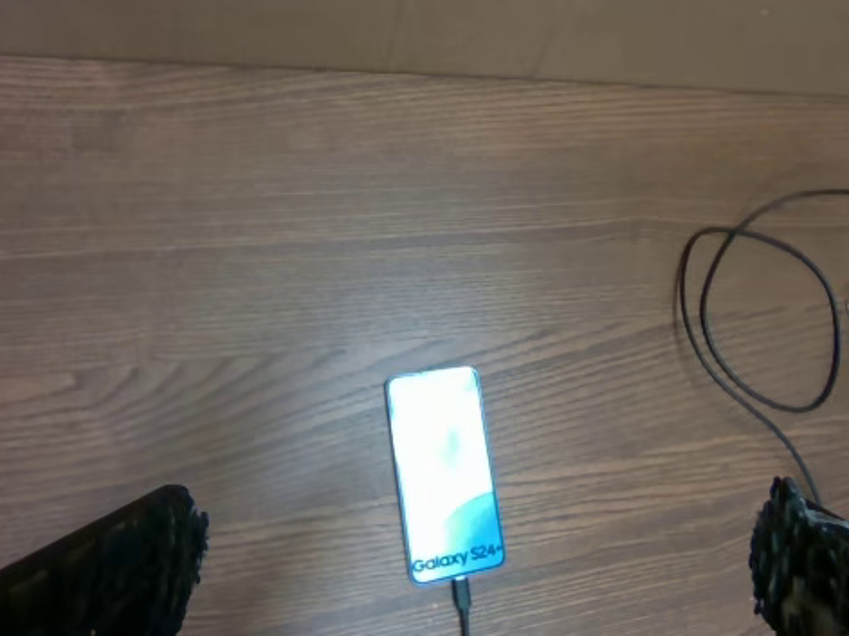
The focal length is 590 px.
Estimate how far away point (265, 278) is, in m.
0.469
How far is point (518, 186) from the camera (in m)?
0.561
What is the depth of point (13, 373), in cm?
40.2
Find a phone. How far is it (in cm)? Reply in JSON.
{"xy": [451, 510], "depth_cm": 46.0}
